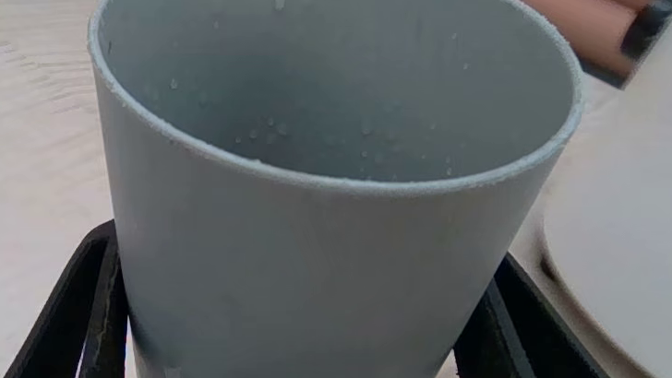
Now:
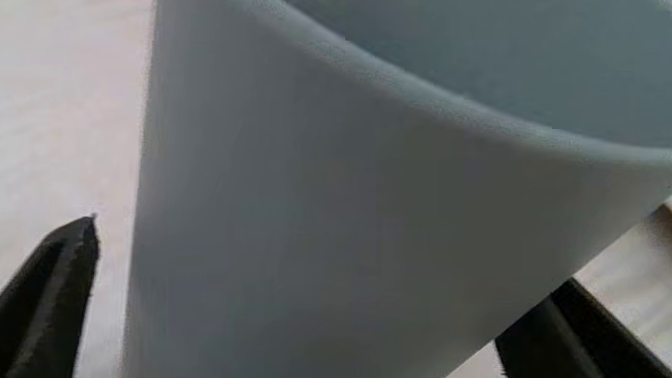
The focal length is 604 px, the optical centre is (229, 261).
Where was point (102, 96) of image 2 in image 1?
hidden
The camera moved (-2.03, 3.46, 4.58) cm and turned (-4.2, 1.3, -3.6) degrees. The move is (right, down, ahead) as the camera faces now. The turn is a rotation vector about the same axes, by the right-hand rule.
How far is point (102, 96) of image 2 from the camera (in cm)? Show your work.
Same point in image 1: hidden, so can't triangulate
Estimated depth ≈ 23.2 cm
